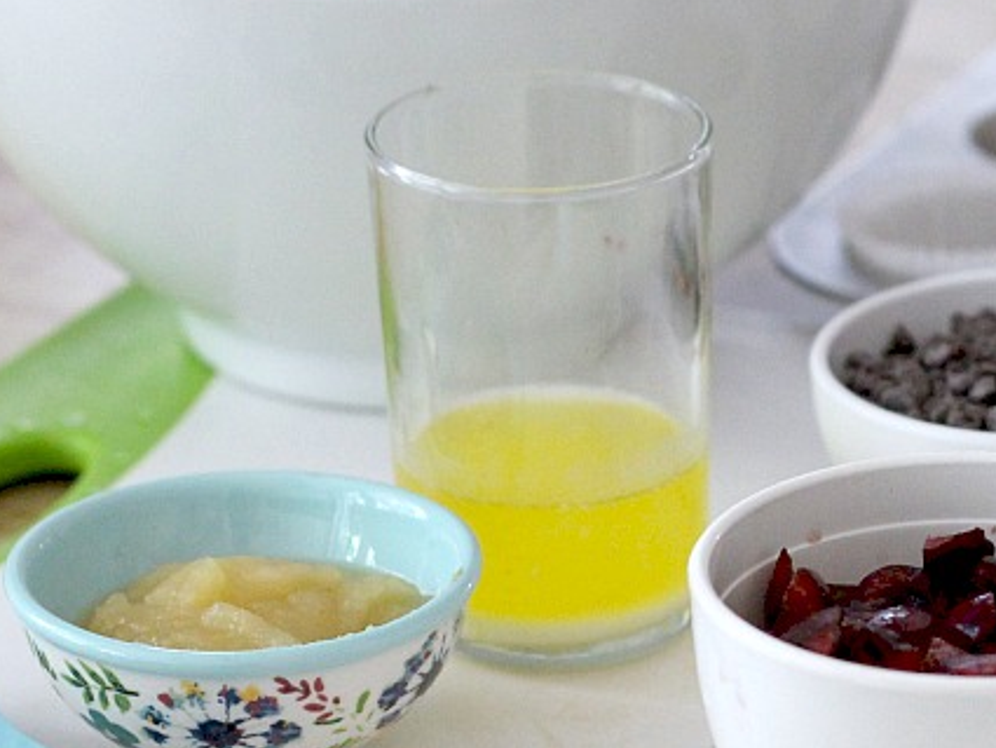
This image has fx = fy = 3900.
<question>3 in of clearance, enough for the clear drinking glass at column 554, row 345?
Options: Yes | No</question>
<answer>Yes</answer>
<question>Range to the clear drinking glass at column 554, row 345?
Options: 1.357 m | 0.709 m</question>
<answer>0.709 m</answer>
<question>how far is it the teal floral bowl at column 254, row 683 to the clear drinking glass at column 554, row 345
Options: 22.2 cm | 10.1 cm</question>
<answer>10.1 cm</answer>
